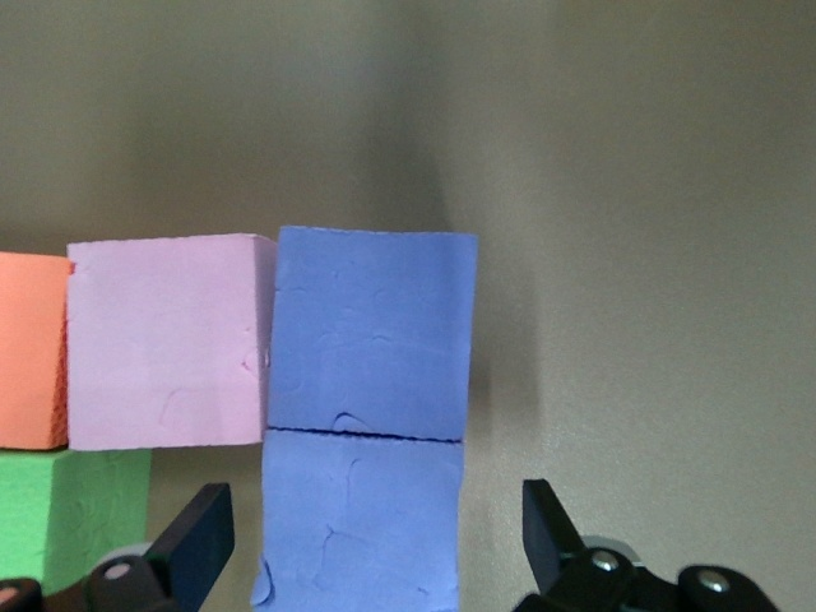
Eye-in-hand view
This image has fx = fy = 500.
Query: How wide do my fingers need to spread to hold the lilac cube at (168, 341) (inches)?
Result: My estimate is 2.4 inches.
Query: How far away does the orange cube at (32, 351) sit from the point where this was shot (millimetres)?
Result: The depth is 149 millimetres.
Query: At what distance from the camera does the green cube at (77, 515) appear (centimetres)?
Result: Roughly 16.1 centimetres from the viewpoint.
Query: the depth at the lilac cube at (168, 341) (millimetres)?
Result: It's about 147 millimetres away.
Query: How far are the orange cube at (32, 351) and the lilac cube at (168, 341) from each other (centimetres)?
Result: I get 4.3 centimetres.
